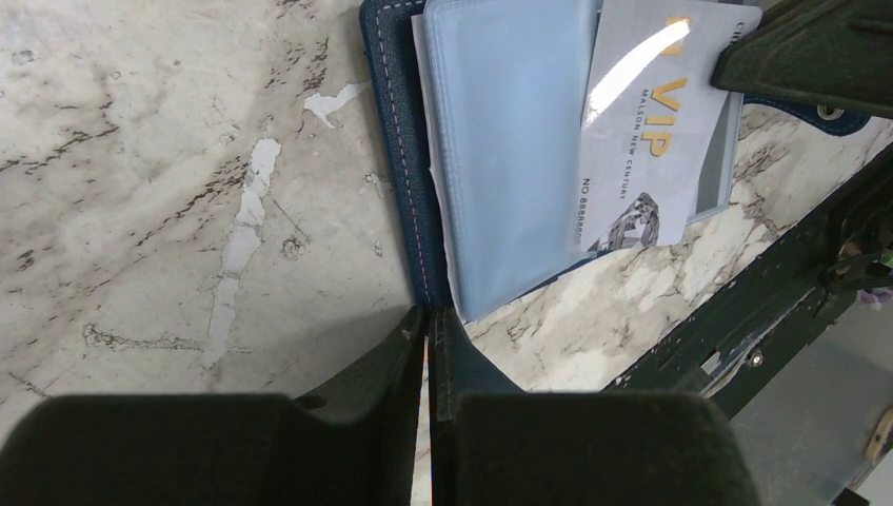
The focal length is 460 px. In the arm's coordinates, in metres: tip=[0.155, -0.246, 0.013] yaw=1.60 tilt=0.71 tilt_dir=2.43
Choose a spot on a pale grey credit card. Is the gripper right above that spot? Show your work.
Pale grey credit card: pixel (652, 110)
Where the gripper would land: (421, 309)
Offset right in the image ≈ 0.082 m
Offset up in the image ≈ 0.063 m
Image right, in the arm's axes = (cos(yaw), sin(yaw)) = (cos(1.60), sin(1.60)) = (-0.029, 1.000)
Image up, in the arm's axes = (-sin(yaw), cos(yaw)) = (-1.000, -0.029)
Move = offset right · image right + offset up · image up = 0.082 · (-0.029, 1.000) + 0.063 · (-1.000, -0.029) = (-0.065, 0.080) m
Goal = tip + move = (0.155, -0.246) + (-0.065, 0.080) = (0.090, -0.166) m
Distance to move = √((-0.065)² + 0.080²) = 0.103 m
Lined up (within 0.02 m)? 0.103 ≥ 0.02, so no
